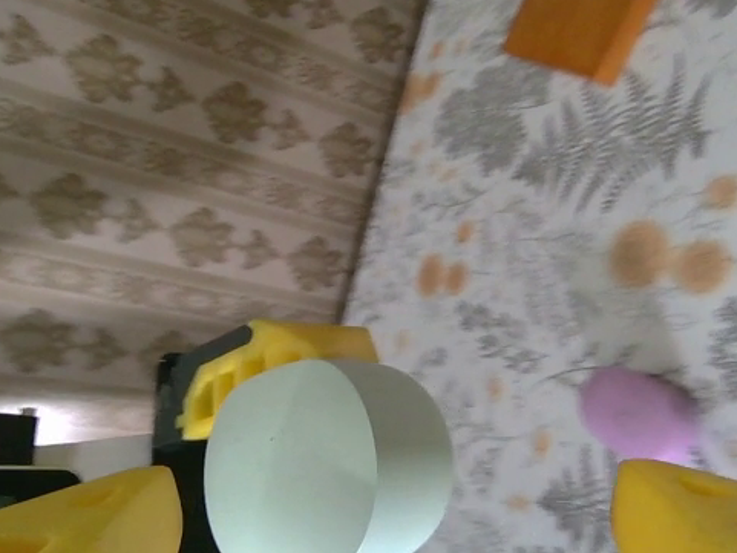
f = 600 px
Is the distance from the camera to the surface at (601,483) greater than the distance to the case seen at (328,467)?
yep
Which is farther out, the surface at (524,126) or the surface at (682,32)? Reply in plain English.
The surface at (524,126) lies farther out.
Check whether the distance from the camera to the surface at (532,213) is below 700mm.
yep
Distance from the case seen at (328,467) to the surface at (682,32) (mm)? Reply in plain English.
350mm
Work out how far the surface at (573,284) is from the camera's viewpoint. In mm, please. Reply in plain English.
I'd estimate 378mm.
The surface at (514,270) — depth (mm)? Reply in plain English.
That's 432mm.
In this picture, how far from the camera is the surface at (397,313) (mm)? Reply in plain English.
I'd estimate 568mm.
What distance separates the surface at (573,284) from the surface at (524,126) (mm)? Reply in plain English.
approx 142mm
